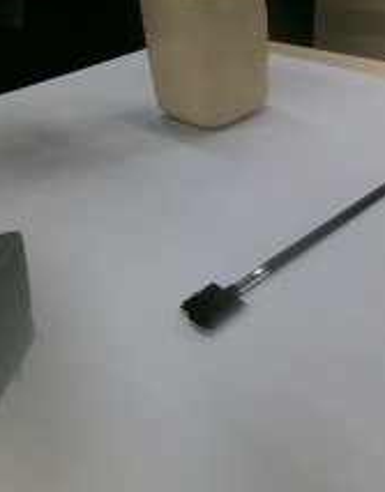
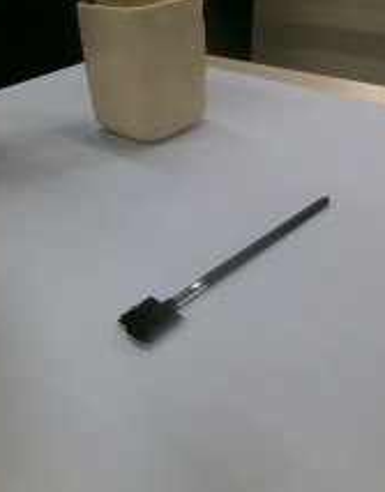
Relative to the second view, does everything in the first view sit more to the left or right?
right

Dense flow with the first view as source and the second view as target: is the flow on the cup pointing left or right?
left

